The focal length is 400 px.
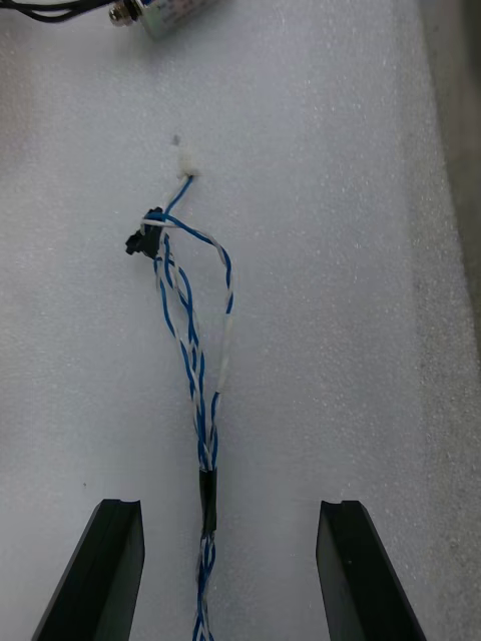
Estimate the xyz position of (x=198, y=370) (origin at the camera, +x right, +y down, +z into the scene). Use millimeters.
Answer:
(-10, 15, 120)

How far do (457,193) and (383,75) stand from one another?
41 mm

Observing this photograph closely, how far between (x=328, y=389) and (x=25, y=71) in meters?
0.134

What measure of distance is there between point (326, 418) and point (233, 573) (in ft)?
0.182

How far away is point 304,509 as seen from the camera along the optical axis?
0.389 feet

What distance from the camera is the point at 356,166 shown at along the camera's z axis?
116 millimetres

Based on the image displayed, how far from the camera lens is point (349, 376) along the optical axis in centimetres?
11.8

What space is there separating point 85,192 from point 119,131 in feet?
0.070

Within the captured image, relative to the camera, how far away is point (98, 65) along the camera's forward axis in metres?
0.119

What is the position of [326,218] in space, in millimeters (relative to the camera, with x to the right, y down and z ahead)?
(28, -30, 117)

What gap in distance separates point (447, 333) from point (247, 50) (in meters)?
0.103

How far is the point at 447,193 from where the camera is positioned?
0.114m

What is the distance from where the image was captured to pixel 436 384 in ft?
0.381

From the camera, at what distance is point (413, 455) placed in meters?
0.117

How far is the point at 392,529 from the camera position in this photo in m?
0.117

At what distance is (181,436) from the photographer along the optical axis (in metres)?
0.120

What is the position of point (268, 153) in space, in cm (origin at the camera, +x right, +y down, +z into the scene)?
(1.1, -5.0, 11.8)

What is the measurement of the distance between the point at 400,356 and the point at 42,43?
0.144 meters
